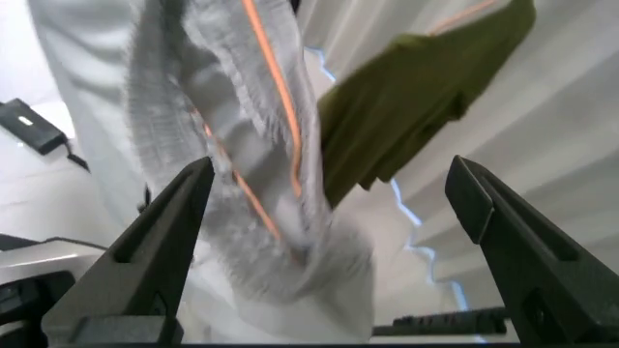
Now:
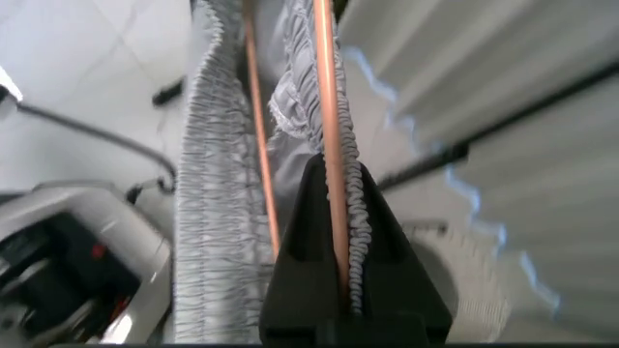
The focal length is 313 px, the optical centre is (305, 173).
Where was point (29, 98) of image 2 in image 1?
[81, 148]
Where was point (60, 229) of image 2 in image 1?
[51, 289]
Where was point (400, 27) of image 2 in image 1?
[436, 161]
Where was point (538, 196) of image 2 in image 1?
out of view
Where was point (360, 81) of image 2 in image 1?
[387, 200]
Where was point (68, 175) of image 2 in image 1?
[84, 228]
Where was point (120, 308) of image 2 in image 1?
out of view
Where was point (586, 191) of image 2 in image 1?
out of view
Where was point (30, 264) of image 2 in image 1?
[5, 321]
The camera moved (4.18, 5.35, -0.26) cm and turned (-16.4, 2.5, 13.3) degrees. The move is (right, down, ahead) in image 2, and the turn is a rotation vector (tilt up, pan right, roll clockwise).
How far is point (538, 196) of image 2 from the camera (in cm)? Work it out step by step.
In image 1: out of view, so can't triangulate
Estimated depth ≈ 118.2 cm
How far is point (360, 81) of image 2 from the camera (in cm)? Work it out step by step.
In image 1: (387, 200)
Lens distortion: small
Without the rotation = (387, 200) rotated by (16.4, -2.5, -13.3) degrees = (368, 92)
Shift in y = 92 - 81 = 11 px
Pixels from centre = 92 - 173 = -81 px
Depth = (focal length · move down - pixels from centre · move ahead) / shift = (313 · 5.35 - (-81) · (-0.26)) / 11 = (1674.55 - 21.06) / 11 = 1653.49 / 11 = 150.3 cm
